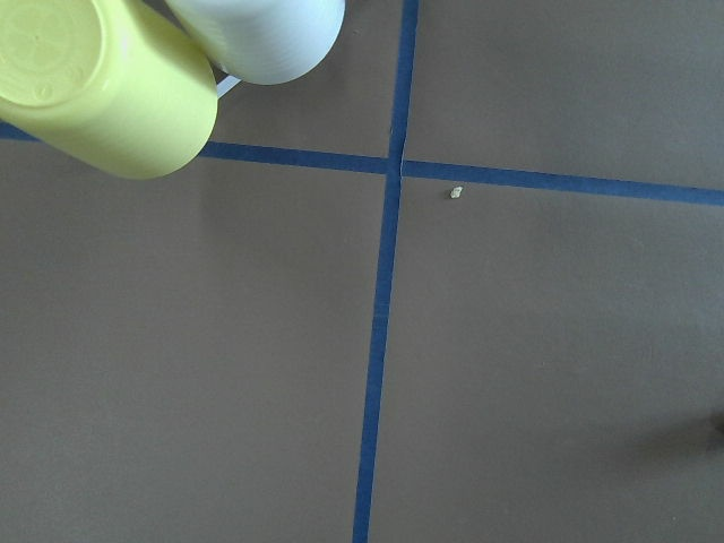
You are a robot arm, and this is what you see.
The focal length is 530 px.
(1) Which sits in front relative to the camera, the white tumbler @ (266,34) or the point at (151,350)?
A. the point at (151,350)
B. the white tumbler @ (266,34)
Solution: B
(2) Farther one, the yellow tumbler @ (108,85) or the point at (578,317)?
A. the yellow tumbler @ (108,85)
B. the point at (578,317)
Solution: B
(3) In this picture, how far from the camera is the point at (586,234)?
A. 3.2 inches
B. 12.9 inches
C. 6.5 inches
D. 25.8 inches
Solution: B
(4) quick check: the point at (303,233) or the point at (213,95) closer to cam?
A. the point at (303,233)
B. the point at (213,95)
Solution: B
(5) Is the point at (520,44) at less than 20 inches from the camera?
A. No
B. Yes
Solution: B
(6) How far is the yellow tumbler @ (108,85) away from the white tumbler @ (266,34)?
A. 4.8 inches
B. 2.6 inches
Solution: B
